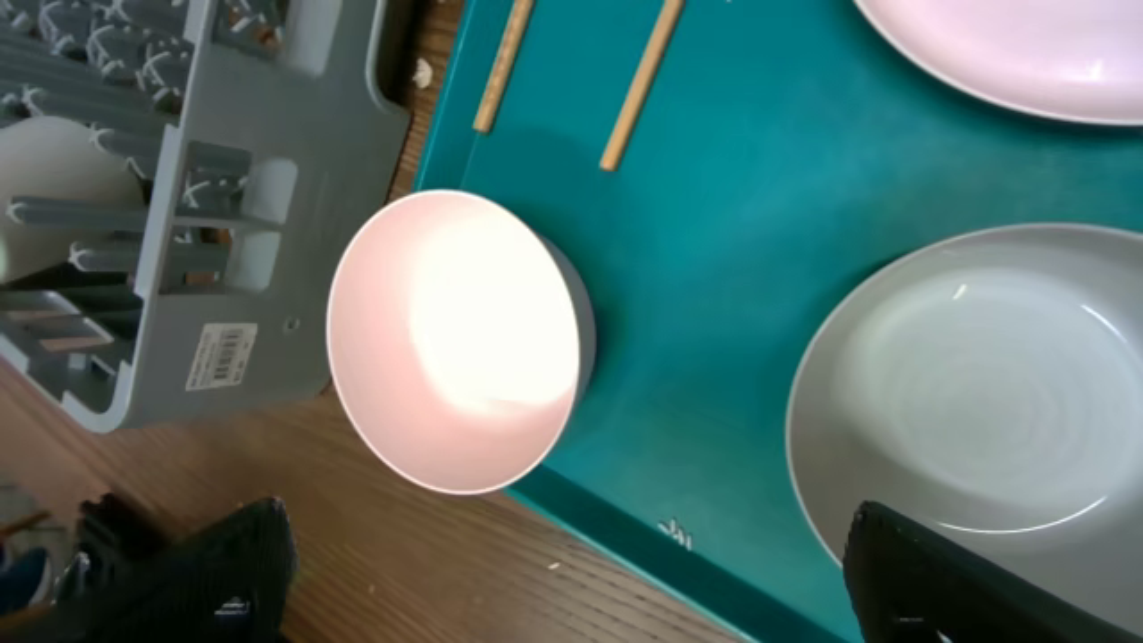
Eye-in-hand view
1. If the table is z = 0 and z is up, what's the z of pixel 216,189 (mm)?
76 mm.
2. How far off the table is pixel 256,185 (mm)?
60 mm.
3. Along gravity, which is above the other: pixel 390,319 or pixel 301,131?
Pixel 301,131.
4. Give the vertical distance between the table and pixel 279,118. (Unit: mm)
57 mm.
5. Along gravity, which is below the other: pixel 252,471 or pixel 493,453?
Pixel 252,471.
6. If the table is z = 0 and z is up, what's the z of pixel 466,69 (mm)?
0 mm.
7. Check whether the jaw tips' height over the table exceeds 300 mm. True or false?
False.
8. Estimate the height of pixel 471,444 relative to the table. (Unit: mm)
31 mm.
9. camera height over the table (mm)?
227 mm.
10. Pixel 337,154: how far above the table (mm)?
27 mm.
